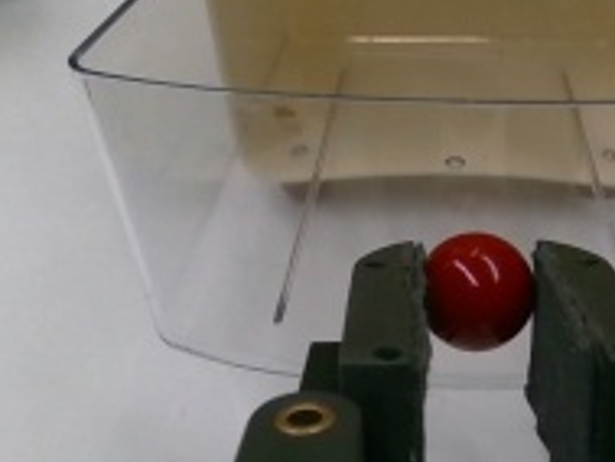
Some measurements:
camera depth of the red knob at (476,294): 9.7 cm.
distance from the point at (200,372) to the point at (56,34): 20.7 cm.
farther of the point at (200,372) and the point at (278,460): The point at (200,372).
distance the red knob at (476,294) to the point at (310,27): 21.8 cm.
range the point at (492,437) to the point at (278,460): 11.2 cm.
